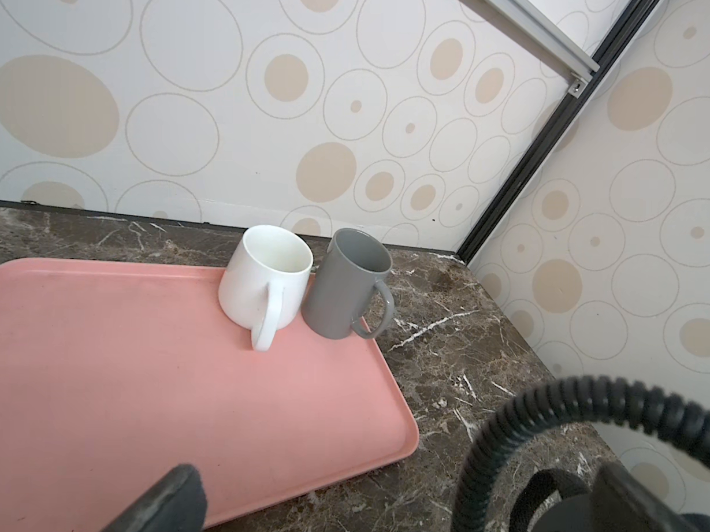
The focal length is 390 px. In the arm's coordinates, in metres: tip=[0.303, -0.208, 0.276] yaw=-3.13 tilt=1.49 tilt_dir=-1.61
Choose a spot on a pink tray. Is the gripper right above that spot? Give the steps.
Pink tray: pixel (116, 384)
Spot straight below the gripper: below the image
Error right in the image ≈ -0.130 m
Error up in the image ≈ 0.185 m
Image right, in the arm's axes = (cos(yaw), sin(yaw)) = (cos(-3.13), sin(-3.13)) = (-1.000, -0.012)
Image up, in the arm's axes = (-sin(yaw), cos(yaw)) = (0.012, -1.000)
Move = error right × image right + error up × image up = -0.130 × (-1.000, -0.012) + 0.185 × (0.012, -1.000) = (0.132, -0.183) m
Goal = tip + move = (0.303, -0.208) + (0.132, -0.183) = (0.435, -0.391) m
Length of the move = √(0.132² + (-0.183)²) = 0.226 m
Lined up (within 0.02 m)? 0.226 ≥ 0.02, so no
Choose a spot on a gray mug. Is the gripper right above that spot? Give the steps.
Gray mug: pixel (355, 268)
Spot straight below the gripper: below the image
Error right in the image ≈ 0.034 m
Error up in the image ≈ 0.323 m
Image right, in the arm's axes = (cos(yaw), sin(yaw)) = (cos(-3.13), sin(-3.13)) = (-1.000, -0.012)
Image up, in the arm's axes = (-sin(yaw), cos(yaw)) = (0.012, -1.000)
Move = error right × image right + error up × image up = 0.034 × (-1.000, -0.012) + 0.323 × (0.012, -1.000) = (-0.030, -0.323) m
Goal = tip + move = (0.303, -0.208) + (-0.030, -0.323) = (0.273, -0.531) m
Length of the move = √((-0.030)² + (-0.323)²) = 0.324 m
Lined up (within 0.02 m)? 0.324 ≥ 0.02, so no
